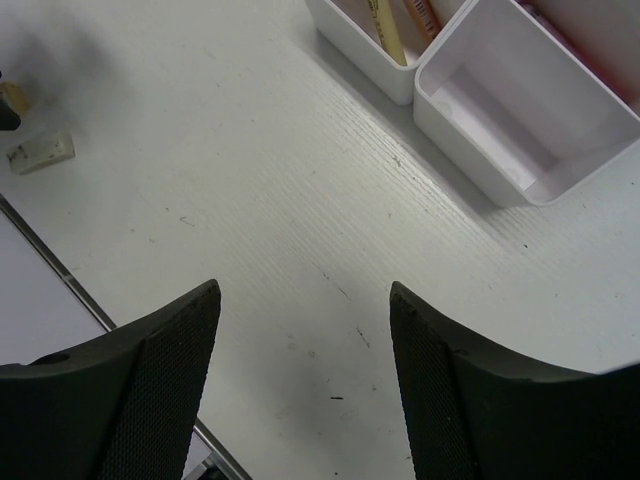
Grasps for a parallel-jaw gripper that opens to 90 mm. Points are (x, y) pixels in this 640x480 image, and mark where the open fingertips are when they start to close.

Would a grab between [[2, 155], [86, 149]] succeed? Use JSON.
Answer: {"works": true}

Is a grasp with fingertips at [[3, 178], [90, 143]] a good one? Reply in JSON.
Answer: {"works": true}

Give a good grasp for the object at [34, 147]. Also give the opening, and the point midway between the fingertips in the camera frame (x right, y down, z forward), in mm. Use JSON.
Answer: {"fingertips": [[36, 128], [50, 178]], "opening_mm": 43, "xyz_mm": [-227, -76, 318]}

